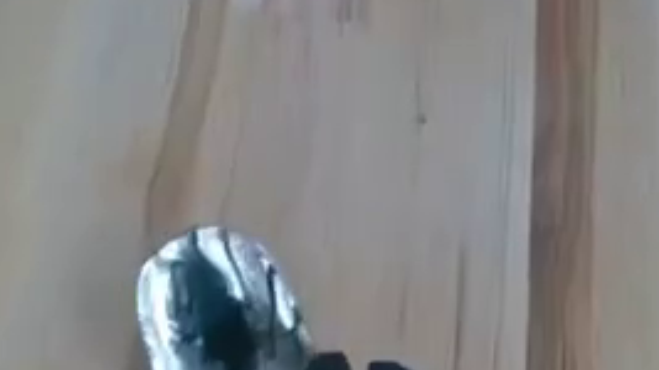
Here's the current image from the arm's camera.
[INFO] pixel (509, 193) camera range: 21 centimetres
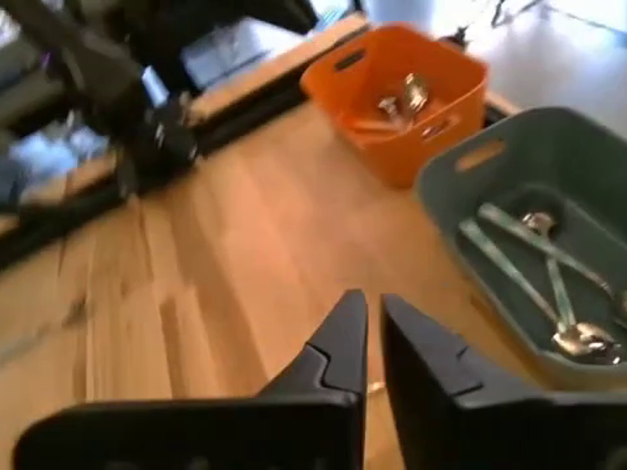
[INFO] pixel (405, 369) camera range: 8 centimetres
